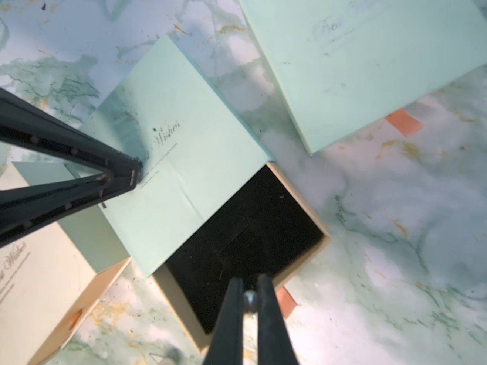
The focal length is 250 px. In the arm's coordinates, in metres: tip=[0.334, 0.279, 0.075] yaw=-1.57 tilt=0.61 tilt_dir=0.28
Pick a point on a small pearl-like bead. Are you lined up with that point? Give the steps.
Small pearl-like bead: at (249, 296)
Going straight down, the gripper lands at: (254, 263)
Offset right in the image ≈ 0.004 m
Offset up in the image ≈ 0.003 m
Image right, in the arm's axes = (cos(yaw), sin(yaw)) = (cos(-1.57), sin(-1.57)) = (0.001, -1.000)
Image up, in the arm's axes = (-sin(yaw), cos(yaw)) = (1.000, 0.001)
Move = offset right × image right + offset up × image up = 0.004 × (0.001, -1.000) + 0.003 × (1.000, 0.001) = (0.003, -0.004) m
Goal = tip + move = (0.334, 0.279) + (0.003, -0.004) = (0.337, 0.275) m
Length of the move = √(0.003² + (-0.004)²) = 0.005 m
Lined up (within 0.02 m)? 0.005 < 0.02, so yes
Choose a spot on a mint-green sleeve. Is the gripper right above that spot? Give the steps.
Mint-green sleeve: at (179, 149)
Going straight down, the gripper lands at: (254, 263)
Offset right in the image ≈ -0.040 m
Offset up in the image ≈ 0.057 m
Image right, in the arm's axes = (cos(yaw), sin(yaw)) = (cos(-1.57), sin(-1.57)) = (0.001, -1.000)
Image up, in the arm's axes = (-sin(yaw), cos(yaw)) = (1.000, 0.001)
Move = offset right × image right + offset up × image up = -0.040 × (0.001, -1.000) + 0.057 × (1.000, 0.001) = (0.057, 0.040) m
Goal = tip + move = (0.334, 0.279) + (0.057, 0.040) = (0.391, 0.319) m
Length of the move = √(0.057² + 0.040²) = 0.070 m
Lined up (within 0.02 m)? 0.070 ≥ 0.02, so no
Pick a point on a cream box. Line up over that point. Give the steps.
Cream box: at (26, 287)
Going straight down, the gripper lands at: (254, 263)
Offset right in the image ≈ -0.141 m
Offset up in the image ≈ -0.021 m
Image right, in the arm's axes = (cos(yaw), sin(yaw)) = (cos(-1.57), sin(-1.57)) = (0.001, -1.000)
Image up, in the arm's axes = (-sin(yaw), cos(yaw)) = (1.000, 0.001)
Move = offset right × image right + offset up × image up = -0.141 × (0.001, -1.000) + (-0.021) × (1.000, 0.001) = (-0.021, 0.141) m
Goal = tip + move = (0.334, 0.279) + (-0.021, 0.141) = (0.313, 0.420) m
Length of the move = √((-0.021)² + 0.141²) = 0.143 m
Lined up already (within 0.02 m)? 0.143 ≥ 0.02, so no
